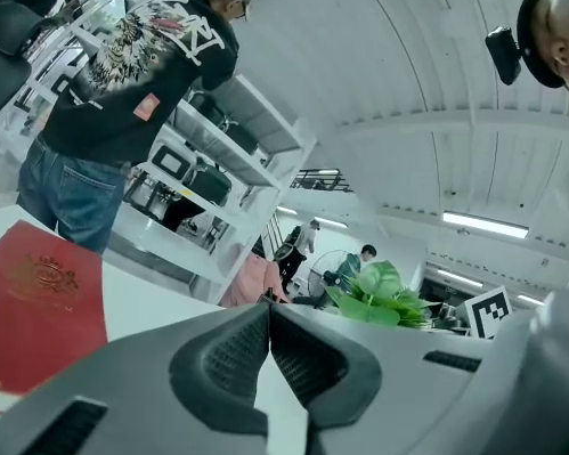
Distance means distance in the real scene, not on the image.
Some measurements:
| direct distance the point at [390, 230]–the point at [407, 225] | 0.72 m |
| the point at [355, 203] → the point at [307, 90] length | 3.04 m |
| depth offset the point at [355, 203] relative to the point at [257, 276] | 2.40 m |
